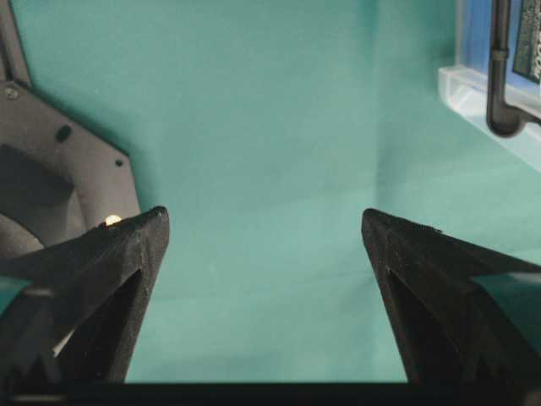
(1) I'm checking: the surface at (515, 318) further than 20 cm from the camera?
Solution: no
(2) I'm checking: the surface at (467, 22) further than 30 cm from the camera?
Solution: yes
(3) I'm checking: the surface at (243, 29) further than 50 cm from the camera?
Solution: no
(4) I'm checking: the surface at (54, 119) further than 20 cm from the camera?
Solution: yes
(5) I'm checking: the surface at (230, 255) further than 30 cm from the camera?
Solution: yes
(6) I'm checking: the surface at (463, 223) further than 58 cm from the camera?
Solution: no
(7) At what distance from the camera does the surface at (384, 15) appear?
Solution: roughly 37.0 cm
